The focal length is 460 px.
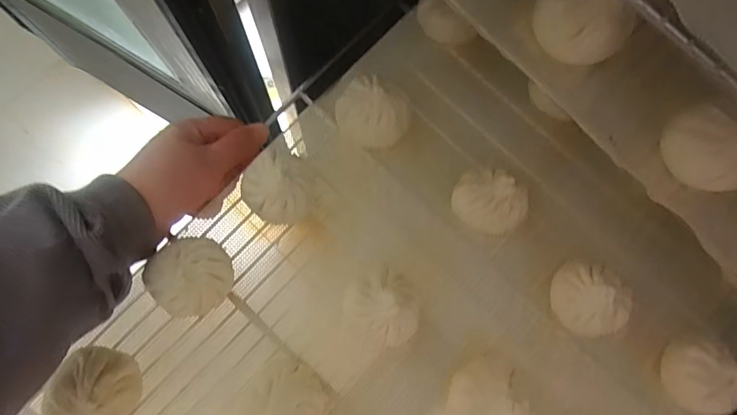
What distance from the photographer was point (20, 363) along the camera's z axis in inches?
8.56

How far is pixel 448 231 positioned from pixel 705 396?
204 millimetres

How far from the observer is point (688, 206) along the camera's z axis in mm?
262

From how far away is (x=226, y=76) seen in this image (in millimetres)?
342

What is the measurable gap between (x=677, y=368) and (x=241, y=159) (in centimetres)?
34.7

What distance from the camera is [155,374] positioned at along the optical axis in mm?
322

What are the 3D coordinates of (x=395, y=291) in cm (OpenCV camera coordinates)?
(1.8, 5.5, 30.0)

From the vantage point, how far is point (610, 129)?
10.59 inches

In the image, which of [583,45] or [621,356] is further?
[621,356]

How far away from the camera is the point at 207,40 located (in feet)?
0.981

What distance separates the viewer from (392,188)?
1.177 feet

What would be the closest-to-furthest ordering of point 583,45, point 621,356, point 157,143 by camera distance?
point 583,45 < point 157,143 < point 621,356

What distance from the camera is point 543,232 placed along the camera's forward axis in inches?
13.83

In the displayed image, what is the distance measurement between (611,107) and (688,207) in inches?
2.83

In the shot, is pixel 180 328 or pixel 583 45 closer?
pixel 583 45

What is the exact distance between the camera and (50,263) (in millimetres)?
231

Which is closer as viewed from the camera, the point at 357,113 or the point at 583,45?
the point at 583,45

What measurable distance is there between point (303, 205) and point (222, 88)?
0.116 m

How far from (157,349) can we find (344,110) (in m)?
0.217

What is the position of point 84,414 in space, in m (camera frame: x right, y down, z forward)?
(-0.172, 0.125, 0.276)

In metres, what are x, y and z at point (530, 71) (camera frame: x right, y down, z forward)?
(0.097, -0.082, 0.274)

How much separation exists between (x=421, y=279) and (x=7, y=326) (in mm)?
243

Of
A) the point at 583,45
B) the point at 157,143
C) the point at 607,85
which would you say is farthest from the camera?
the point at 157,143
